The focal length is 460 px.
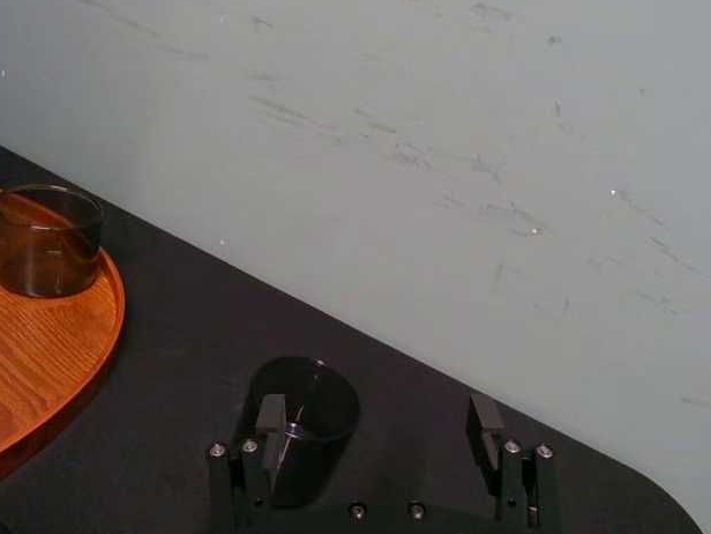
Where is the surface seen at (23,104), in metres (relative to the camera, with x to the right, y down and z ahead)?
(-0.362, -0.177, 0.498)

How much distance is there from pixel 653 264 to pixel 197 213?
41.9 cm

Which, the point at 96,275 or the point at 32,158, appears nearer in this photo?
the point at 96,275

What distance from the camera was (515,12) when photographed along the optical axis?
0.329m

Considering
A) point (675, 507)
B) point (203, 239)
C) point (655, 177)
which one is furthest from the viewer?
point (203, 239)

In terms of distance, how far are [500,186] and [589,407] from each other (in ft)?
0.716

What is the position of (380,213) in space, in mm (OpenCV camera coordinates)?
(22, -48, 411)

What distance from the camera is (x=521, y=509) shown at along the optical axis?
13.8cm

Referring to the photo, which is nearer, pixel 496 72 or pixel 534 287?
pixel 496 72

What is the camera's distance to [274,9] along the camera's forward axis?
1.254 feet

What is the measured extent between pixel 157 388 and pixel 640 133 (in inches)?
15.14

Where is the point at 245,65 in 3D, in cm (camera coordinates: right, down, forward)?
(-9.8, -17.9, 40.6)

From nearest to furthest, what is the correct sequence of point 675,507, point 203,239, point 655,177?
point 655,177
point 675,507
point 203,239

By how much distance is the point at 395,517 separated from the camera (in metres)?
0.121

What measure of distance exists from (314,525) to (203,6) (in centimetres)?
42.7

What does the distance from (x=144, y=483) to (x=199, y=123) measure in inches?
12.74

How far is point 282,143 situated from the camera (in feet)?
1.375

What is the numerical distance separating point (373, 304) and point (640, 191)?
24.3 centimetres

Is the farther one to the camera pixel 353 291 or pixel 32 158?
pixel 32 158

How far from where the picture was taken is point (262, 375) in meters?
0.263

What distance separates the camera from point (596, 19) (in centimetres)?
31.5

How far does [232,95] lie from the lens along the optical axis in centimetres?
41.9

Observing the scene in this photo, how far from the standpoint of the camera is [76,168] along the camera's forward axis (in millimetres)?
503
